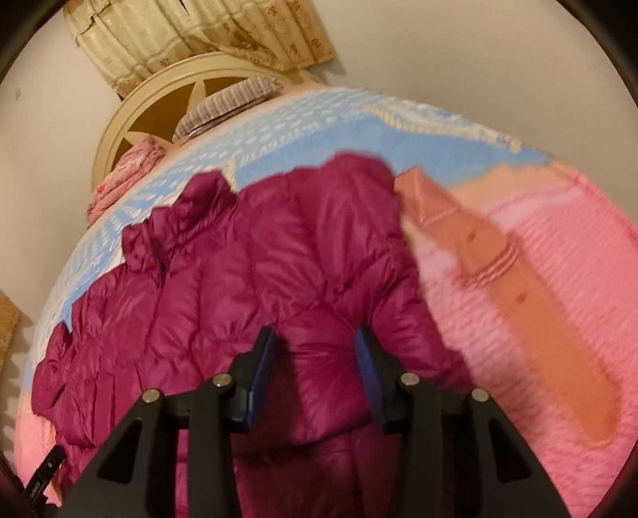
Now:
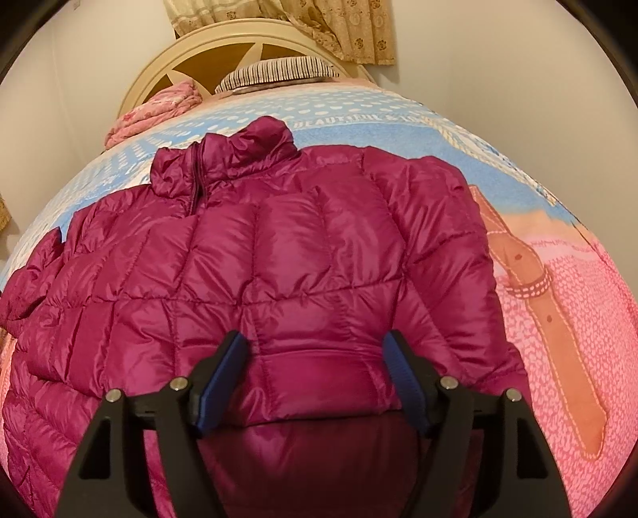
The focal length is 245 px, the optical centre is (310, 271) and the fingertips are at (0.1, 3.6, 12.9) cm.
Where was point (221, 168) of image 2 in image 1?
[172, 237]
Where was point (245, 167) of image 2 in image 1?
[192, 230]
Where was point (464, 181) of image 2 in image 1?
[385, 172]
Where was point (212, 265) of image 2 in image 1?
[169, 326]
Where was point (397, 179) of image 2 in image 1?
[314, 199]
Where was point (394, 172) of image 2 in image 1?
[311, 190]
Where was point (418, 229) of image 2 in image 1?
[331, 250]
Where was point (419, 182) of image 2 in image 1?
[334, 196]
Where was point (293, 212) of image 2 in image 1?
[227, 265]
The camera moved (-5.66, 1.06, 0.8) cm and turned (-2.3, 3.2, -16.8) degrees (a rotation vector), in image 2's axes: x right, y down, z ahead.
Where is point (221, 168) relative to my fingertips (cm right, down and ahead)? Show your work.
In image 1: (172, 237)
Lens distortion: too large to triangulate
Depth by eye ≈ 21.3 cm
Right of the camera ≈ -8.7 cm
Down from the camera ≈ -10.1 cm
Offset = (right, down, depth) - fingertips = (-8.7, -10.1, 21.3) - (0.1, 3.6, 12.9) = (-8.8, -13.7, 8.4) cm
Between the fingers? no
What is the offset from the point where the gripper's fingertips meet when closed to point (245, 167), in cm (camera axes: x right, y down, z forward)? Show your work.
In image 1: (192, 230)
Lens distortion: too large to triangulate
Depth by eye ≈ 22.4 cm
Right of the camera ≈ -6.6 cm
Down from the camera ≈ -10.4 cm
Offset = (right, down, depth) - fingertips = (-6.6, -10.4, 22.4) - (0.1, 3.6, 12.9) = (-6.7, -14.0, 9.5) cm
Between the fingers? no
